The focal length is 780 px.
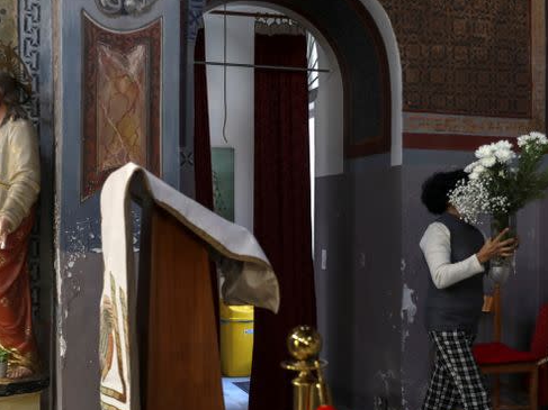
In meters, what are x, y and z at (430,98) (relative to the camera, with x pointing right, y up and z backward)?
(1.01, 0.69, -5.22)

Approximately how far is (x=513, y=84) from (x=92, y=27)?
10.3 feet

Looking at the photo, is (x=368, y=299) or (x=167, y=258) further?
(x=368, y=299)

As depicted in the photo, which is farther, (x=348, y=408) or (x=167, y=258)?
(x=348, y=408)

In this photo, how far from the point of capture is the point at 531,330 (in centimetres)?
556

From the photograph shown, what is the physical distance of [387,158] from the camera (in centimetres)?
534

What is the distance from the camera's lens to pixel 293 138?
5.95 metres

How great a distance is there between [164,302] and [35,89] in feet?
7.00

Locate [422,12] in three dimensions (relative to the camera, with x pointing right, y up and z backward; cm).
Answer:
(96, 124, -522)

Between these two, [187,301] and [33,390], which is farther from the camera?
[33,390]

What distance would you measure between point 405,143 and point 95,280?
2.52 m

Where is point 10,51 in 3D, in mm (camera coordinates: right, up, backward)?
(-1256, 737, -3682)

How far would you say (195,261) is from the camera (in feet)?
7.16

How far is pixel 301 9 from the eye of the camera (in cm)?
563

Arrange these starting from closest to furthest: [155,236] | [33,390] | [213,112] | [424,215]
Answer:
[155,236] < [33,390] < [424,215] < [213,112]

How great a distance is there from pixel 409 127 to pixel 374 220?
0.73 metres

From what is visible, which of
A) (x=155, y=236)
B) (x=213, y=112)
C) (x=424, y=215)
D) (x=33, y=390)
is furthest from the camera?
(x=213, y=112)

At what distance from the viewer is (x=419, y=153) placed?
520 cm

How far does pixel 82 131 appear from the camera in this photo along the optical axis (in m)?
3.37

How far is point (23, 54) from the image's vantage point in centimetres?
387

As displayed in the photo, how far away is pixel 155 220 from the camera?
7.00 feet

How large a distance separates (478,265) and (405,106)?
1696 mm

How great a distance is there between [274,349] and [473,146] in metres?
2.01
